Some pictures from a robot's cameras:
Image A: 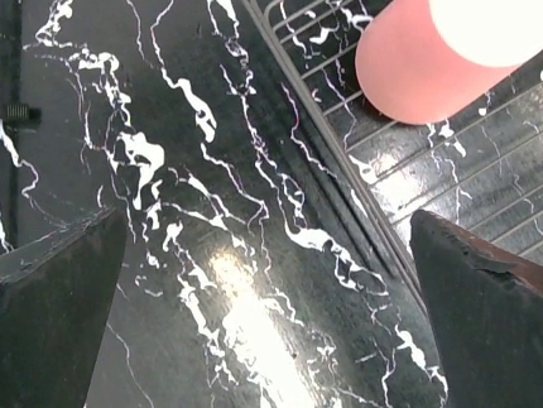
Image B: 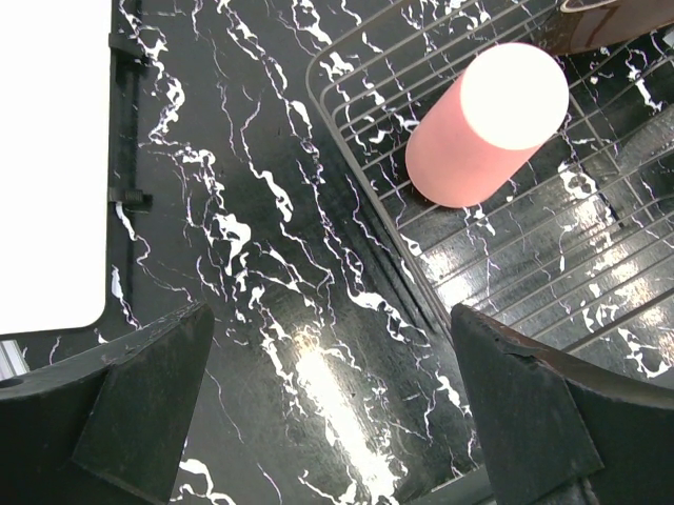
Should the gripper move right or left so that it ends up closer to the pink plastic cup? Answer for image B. right
